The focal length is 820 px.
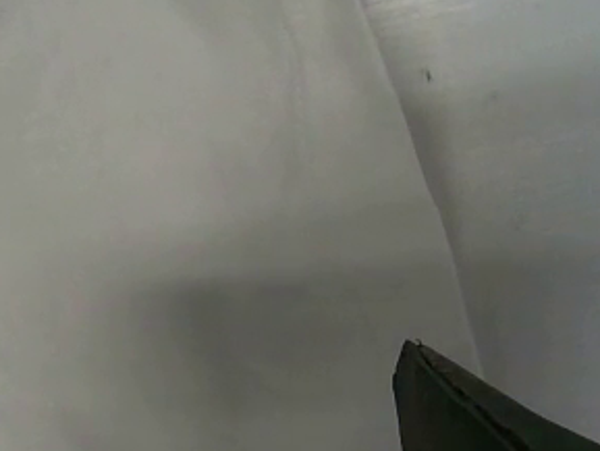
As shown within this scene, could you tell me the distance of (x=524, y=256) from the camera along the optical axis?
209mm

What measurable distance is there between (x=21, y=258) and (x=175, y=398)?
5.8 centimetres

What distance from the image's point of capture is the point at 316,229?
21.1 centimetres

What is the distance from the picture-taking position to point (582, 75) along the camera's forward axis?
199 millimetres

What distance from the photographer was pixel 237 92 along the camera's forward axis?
0.20 meters

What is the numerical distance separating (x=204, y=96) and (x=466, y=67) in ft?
0.21

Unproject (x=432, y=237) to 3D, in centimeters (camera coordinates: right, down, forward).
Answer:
(3.3, 0.3, 20.9)

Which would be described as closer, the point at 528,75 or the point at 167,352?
the point at 528,75

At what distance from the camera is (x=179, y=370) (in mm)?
222

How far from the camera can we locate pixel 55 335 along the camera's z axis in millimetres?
223

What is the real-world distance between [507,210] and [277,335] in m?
0.07

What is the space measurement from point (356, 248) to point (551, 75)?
0.201 feet

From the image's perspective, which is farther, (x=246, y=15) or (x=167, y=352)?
(x=167, y=352)

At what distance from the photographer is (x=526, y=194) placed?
0.21m

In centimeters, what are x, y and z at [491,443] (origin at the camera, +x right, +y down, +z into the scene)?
(2.4, 2.7, 10.3)

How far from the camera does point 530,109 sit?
0.660 feet

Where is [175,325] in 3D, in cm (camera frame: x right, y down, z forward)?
(-3.4, 2.7, 21.9)

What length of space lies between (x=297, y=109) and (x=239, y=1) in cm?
3.0

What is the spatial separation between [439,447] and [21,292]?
13.9 centimetres

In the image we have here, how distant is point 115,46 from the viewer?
20.4 centimetres
